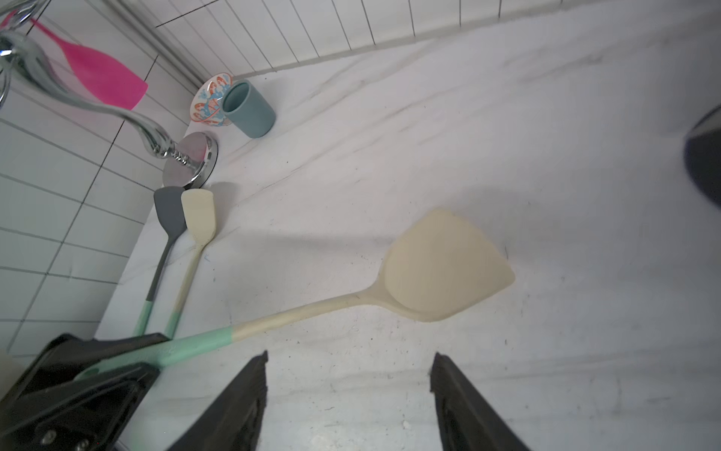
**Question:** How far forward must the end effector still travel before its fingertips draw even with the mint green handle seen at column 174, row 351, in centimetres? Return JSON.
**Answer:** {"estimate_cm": 6.3}

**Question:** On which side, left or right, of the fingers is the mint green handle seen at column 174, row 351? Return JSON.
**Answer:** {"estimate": "left"}

